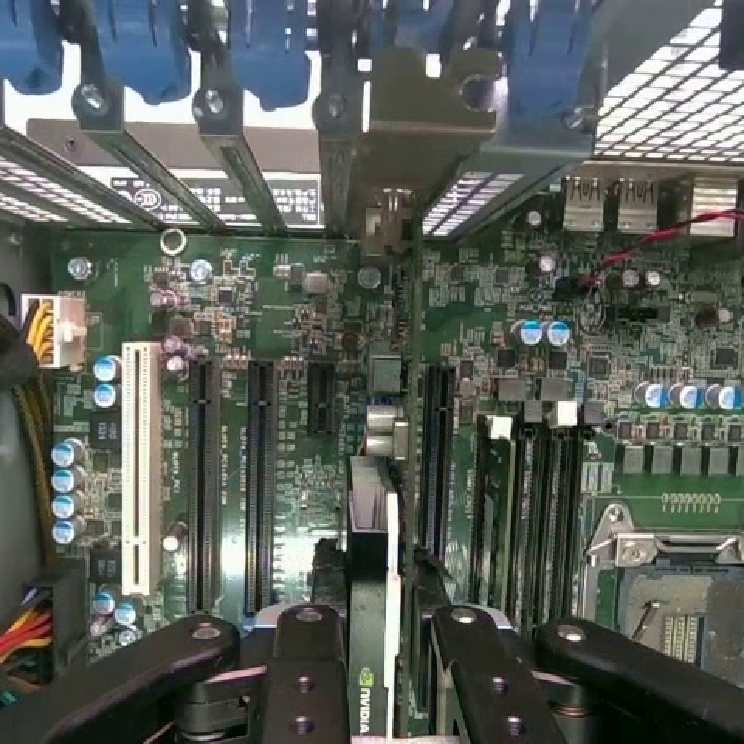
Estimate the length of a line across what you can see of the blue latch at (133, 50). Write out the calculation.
Actual size ~ 1.3 cm
Edges: (103, 56), (187, 42)
Size in pixels = sqrt((187 - 103)**2 + (56 - 42)**2) = 85 px
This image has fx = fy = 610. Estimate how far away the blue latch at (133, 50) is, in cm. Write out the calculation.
Depth = focal length * actual size / size in pixels = 610 * 1.3 / 85 = 9.3 cm
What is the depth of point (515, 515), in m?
0.219
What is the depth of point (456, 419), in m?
0.217
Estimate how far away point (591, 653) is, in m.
0.094
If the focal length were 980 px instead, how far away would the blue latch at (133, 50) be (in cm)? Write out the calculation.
Depth = focal length * actual size / size in pixels = 980 * 1.3 / 85 = 15.0 cm
